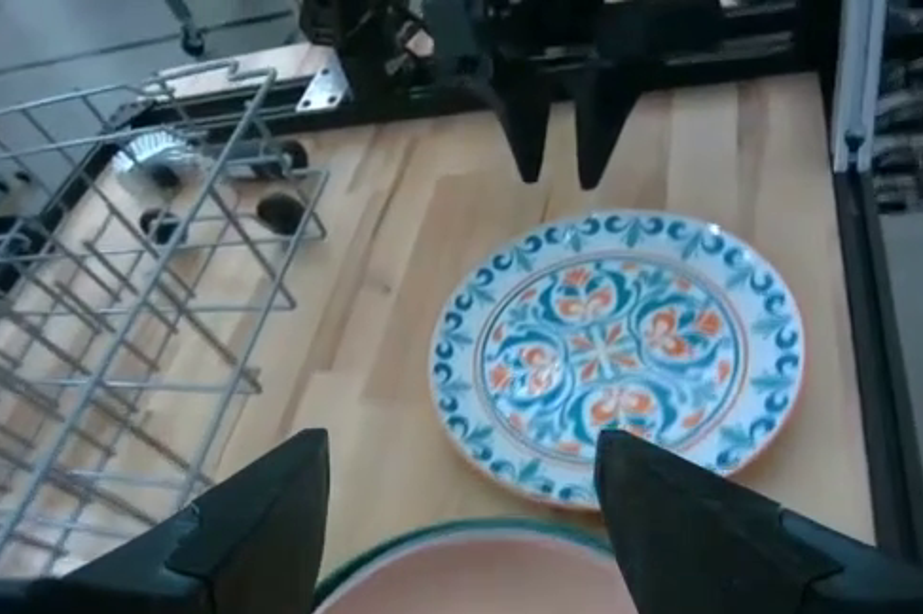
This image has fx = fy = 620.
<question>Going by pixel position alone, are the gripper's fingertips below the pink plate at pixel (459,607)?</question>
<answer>no</answer>
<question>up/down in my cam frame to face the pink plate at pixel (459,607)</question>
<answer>down</answer>
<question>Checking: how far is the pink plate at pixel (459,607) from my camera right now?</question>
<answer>263 mm</answer>
